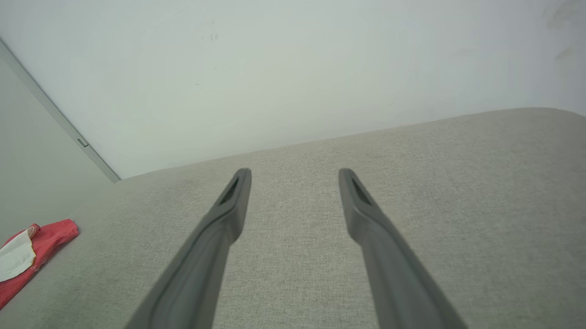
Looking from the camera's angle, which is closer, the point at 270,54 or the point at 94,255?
the point at 94,255

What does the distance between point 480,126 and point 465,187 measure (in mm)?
165

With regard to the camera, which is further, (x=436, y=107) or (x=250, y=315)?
(x=436, y=107)

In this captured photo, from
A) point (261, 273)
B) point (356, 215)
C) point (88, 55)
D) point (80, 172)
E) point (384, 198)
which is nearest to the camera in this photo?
point (356, 215)

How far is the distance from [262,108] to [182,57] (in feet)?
0.79

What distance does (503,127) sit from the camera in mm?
337

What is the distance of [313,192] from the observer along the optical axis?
1.058 ft

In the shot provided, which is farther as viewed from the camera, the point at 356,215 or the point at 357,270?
the point at 357,270

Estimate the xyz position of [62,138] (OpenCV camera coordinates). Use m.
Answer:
(-0.787, -0.082, 0.734)

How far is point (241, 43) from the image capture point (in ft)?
1.75

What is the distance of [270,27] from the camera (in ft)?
1.65

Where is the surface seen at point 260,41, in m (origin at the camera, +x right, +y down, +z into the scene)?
(-0.074, -0.283, 0.524)

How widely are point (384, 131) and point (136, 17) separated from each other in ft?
2.11

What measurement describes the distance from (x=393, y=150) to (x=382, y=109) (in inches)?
9.84

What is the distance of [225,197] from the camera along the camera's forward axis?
0.09 meters

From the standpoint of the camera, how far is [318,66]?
535mm

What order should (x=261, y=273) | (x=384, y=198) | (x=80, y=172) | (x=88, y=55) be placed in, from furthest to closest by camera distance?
(x=80, y=172), (x=88, y=55), (x=384, y=198), (x=261, y=273)

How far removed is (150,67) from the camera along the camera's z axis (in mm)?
603

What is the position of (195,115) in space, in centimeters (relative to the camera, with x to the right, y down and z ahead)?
(-28.7, -13.9, 66.8)

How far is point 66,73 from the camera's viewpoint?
25.65 inches

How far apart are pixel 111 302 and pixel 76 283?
102mm

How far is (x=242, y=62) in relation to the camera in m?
0.56

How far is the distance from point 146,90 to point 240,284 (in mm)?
646
